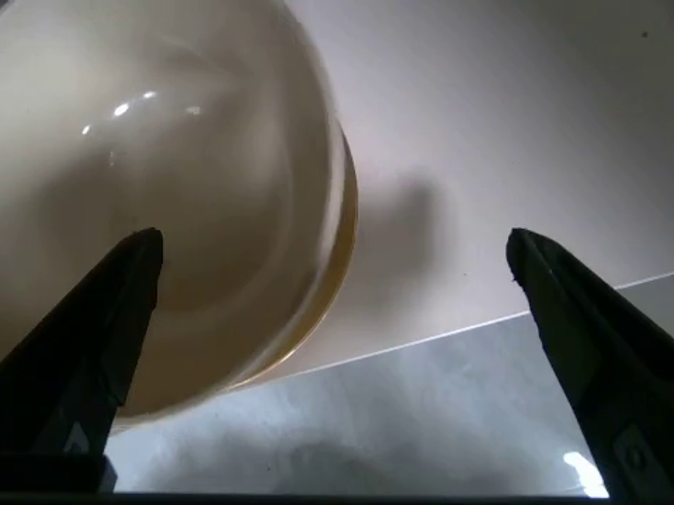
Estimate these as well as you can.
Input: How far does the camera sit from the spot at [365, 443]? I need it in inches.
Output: 22.3 in
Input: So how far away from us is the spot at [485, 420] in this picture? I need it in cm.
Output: 54.0 cm
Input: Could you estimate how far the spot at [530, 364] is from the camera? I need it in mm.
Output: 535 mm
